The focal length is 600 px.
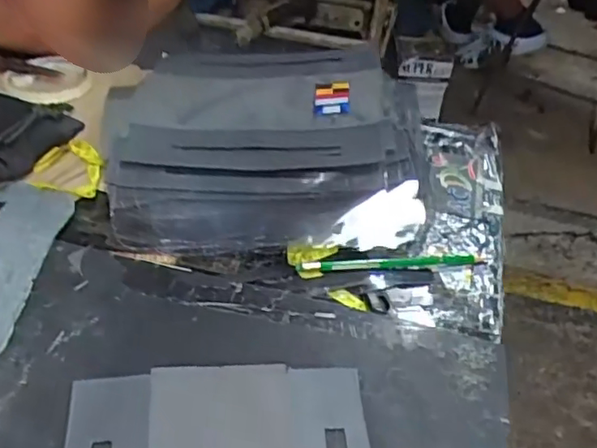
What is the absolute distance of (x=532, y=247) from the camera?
171.8 cm

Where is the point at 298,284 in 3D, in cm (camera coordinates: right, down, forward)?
(0.0, 4.7, 47.3)

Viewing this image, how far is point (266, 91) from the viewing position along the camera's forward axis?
0.592 meters

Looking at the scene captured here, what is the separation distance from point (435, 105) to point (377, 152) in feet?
4.535

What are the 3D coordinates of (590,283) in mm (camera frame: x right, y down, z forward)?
(829, 170, 1719)

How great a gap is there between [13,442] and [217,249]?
0.684 feet

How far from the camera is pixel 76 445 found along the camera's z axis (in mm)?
348

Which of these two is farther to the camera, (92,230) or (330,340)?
(92,230)

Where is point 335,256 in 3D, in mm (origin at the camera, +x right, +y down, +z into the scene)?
(30, 27, 488)

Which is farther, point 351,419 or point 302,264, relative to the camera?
point 302,264

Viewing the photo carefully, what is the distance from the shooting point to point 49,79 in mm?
666

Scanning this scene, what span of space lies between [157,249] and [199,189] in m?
0.063

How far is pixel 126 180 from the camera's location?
1.708 ft

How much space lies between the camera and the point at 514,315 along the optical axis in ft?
5.444

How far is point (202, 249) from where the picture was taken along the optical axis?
500mm

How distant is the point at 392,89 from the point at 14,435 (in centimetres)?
43.1

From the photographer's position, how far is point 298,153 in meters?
0.523

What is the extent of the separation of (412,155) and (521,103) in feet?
5.443

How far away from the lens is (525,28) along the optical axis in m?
1.890

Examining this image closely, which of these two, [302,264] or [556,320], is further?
[556,320]

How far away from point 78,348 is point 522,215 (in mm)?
1473

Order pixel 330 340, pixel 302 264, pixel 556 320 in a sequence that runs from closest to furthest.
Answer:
pixel 330 340, pixel 302 264, pixel 556 320

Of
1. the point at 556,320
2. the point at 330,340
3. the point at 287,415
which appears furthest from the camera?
the point at 556,320
